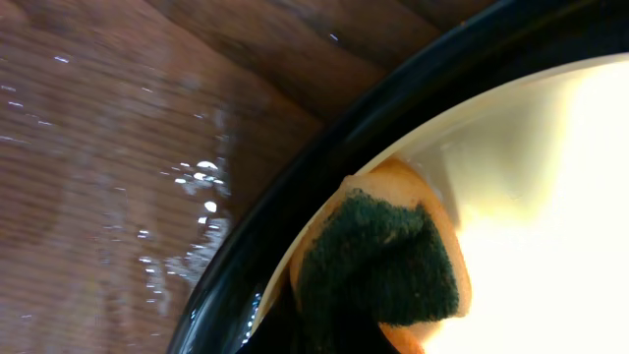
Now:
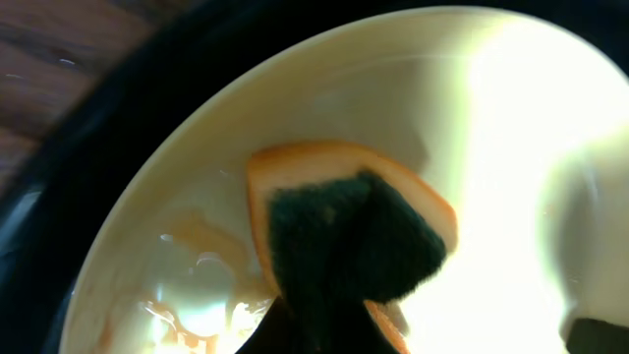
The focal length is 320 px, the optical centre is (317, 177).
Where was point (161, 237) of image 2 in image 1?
hidden
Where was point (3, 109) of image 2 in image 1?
[280, 75]
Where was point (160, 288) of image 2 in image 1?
hidden
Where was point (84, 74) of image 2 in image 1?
[347, 51]
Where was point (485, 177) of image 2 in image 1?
out of view
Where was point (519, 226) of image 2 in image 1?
out of view
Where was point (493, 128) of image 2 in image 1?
out of view
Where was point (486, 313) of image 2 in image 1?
out of view
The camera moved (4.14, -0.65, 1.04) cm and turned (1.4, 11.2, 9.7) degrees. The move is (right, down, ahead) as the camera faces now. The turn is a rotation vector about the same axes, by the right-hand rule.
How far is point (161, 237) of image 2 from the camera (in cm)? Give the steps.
Match in image 1: hidden, so can't triangulate
Depth ≈ 9.3 cm
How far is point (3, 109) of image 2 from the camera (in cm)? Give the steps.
Match in image 1: (280, 75)
Lens distortion: small
Without the rotation = (280, 75) rotated by (-1.4, -11.2, -9.7) degrees = (198, 92)
Parallax in x = 198 - 3 = 195 px
Pixels from centre = 198 - 317 = -119 px
Depth = (focal length · move right - pixels from centre · move ahead) / parallax = (320 · 4.14 - (-119) · 1.04) / 195 = (1324.8 - (-123.76)) / 195 = 1448.56 / 195 = 7.4 cm
